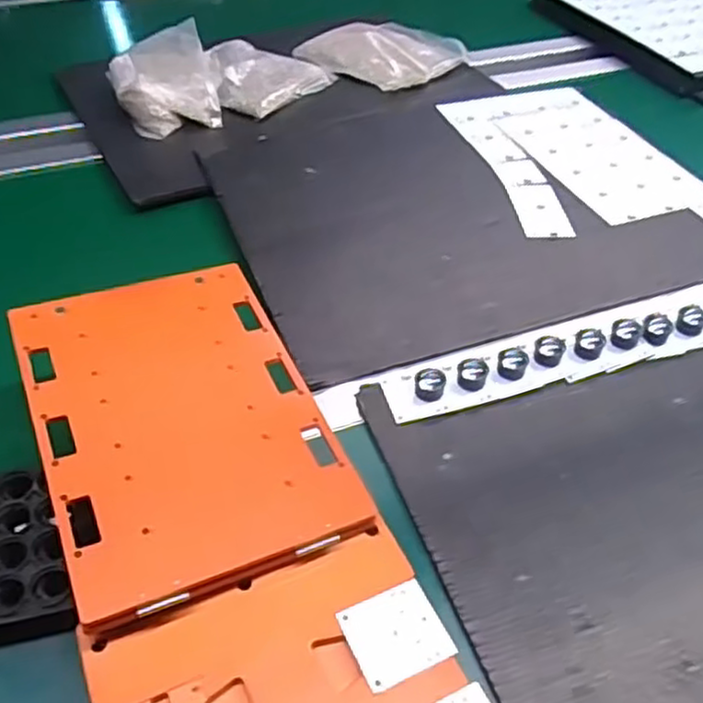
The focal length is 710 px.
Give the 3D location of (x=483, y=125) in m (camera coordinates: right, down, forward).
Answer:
(0.148, -0.253, 0.800)

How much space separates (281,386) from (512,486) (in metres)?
0.163

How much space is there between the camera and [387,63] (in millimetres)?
868

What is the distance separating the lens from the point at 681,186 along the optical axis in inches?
28.41

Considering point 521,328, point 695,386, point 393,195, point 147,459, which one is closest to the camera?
point 147,459

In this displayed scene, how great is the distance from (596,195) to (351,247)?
261 millimetres

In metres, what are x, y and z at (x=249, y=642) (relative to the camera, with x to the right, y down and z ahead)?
(-0.051, 0.146, 0.359)

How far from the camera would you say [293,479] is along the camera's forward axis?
0.404 meters

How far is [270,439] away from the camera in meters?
0.421

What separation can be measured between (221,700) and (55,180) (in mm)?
566

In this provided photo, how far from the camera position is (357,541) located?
395 mm

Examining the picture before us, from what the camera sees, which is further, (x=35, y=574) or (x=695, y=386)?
(x=695, y=386)

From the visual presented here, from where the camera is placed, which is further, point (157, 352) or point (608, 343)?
point (608, 343)

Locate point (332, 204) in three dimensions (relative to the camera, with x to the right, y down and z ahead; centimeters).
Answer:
(-1.8, -14.2, 68.9)

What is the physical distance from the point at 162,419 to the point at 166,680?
0.146 meters

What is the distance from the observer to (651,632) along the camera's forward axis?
396mm

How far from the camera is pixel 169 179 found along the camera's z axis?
702mm

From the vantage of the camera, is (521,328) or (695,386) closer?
(695,386)

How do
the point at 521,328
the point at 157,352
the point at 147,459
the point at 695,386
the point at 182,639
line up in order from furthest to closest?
the point at 521,328
the point at 695,386
the point at 157,352
the point at 147,459
the point at 182,639

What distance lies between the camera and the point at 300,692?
0.343 metres

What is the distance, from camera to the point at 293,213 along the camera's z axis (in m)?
0.673

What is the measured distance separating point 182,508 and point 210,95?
1.819 ft

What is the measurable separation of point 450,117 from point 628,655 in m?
0.607
